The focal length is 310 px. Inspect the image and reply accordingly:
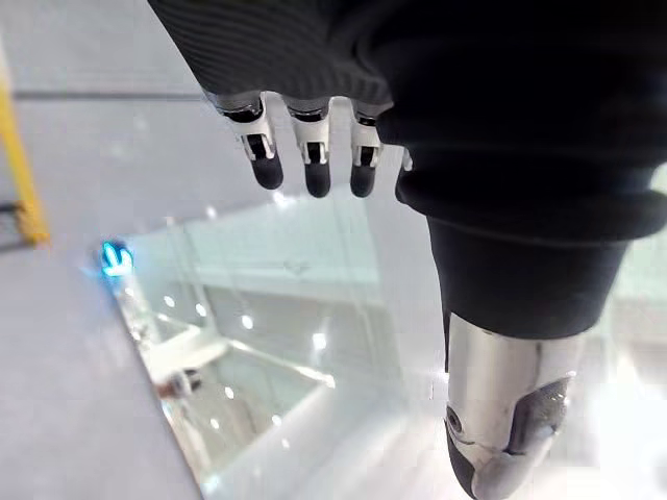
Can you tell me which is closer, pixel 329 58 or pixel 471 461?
pixel 329 58

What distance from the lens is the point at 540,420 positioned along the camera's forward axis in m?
0.085

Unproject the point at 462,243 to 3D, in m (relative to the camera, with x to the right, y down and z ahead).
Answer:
(0.025, -0.004, 0.067)

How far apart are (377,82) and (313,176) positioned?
0.117 m

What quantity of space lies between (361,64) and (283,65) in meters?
0.025

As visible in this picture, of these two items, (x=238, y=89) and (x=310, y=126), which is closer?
(x=238, y=89)

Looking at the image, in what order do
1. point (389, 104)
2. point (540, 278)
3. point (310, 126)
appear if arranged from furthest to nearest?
point (310, 126), point (389, 104), point (540, 278)

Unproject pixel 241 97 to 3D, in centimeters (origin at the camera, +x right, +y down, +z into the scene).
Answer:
(-3.7, -5.8, 11.2)

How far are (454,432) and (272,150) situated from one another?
0.145m

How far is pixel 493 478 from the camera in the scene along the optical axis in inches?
3.88

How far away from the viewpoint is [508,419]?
84mm

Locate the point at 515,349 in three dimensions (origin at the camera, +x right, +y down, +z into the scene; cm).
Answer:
(3.9, 2.0, 7.2)

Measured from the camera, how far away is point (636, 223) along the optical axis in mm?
55

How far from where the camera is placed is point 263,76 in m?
0.091

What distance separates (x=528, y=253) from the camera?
0.061 m

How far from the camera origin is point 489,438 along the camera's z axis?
0.312ft

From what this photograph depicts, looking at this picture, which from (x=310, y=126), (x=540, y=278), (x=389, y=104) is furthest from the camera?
(x=310, y=126)

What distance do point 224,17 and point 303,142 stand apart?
0.343 feet

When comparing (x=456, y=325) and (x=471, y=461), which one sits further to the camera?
(x=471, y=461)

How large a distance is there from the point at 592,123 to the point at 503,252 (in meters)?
0.025

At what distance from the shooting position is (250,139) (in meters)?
0.149

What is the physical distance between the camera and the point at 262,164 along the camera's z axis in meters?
0.168

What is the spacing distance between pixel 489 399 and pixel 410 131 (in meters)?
0.070
